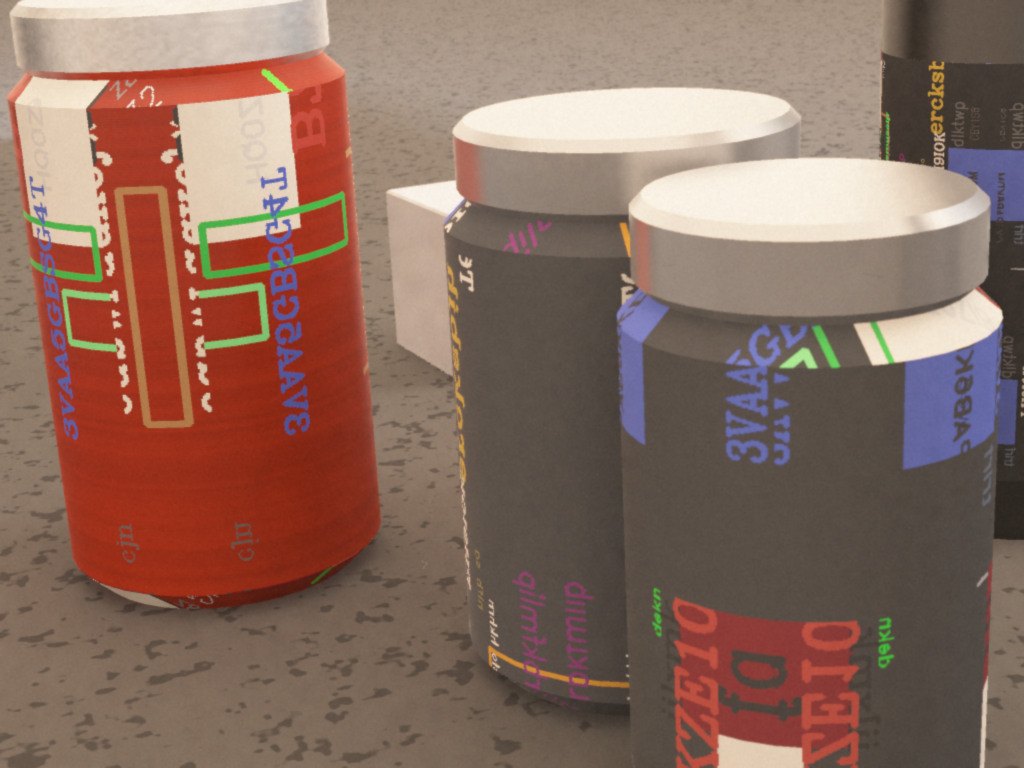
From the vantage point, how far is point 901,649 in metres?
0.252

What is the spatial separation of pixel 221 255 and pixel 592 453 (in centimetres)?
10.0

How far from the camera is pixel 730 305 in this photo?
0.241 m

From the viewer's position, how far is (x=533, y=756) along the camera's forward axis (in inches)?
12.30

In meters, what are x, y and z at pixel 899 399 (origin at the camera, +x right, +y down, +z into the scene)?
(0.056, 0.002, 0.240)

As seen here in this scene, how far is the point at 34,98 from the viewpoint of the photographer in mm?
352

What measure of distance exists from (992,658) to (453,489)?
15.9 cm

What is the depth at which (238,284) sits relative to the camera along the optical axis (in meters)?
0.356

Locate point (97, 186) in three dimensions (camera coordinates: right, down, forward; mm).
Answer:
(-87, -42, 348)

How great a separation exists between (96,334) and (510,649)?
11.5cm

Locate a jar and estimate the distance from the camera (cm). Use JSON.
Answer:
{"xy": [809, 466], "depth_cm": 24.2}

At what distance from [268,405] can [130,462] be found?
0.033 metres

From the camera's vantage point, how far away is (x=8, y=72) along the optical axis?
1470 millimetres

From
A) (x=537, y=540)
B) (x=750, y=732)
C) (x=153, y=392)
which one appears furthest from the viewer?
(x=153, y=392)

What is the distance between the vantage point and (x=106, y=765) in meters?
0.317

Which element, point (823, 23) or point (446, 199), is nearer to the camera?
point (446, 199)

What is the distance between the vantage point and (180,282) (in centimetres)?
35.2

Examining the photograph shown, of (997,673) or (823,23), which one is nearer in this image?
(997,673)
